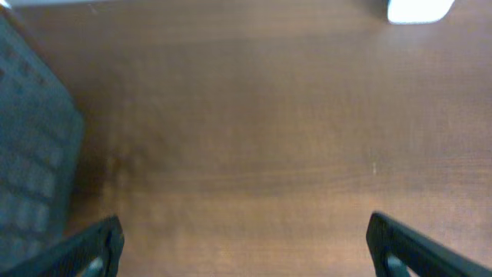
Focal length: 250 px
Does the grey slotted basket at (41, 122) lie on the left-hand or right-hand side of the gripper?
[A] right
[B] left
B

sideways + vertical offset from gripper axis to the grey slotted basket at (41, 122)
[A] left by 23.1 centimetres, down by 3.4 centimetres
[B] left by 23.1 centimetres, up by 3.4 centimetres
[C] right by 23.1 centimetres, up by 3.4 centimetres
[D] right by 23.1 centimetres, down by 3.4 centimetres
A

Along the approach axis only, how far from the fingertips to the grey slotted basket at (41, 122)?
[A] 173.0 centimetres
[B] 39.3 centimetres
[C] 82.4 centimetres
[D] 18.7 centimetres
D

